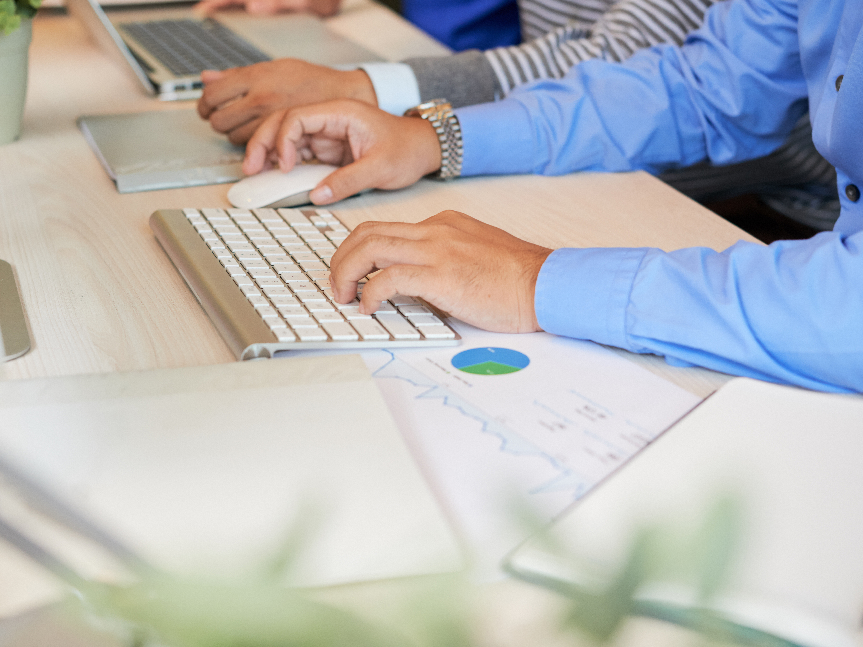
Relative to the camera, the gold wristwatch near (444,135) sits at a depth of 118.3 cm.
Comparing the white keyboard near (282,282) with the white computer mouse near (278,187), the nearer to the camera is the white keyboard.
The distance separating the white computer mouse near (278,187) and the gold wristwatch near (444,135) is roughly 15.5 cm.
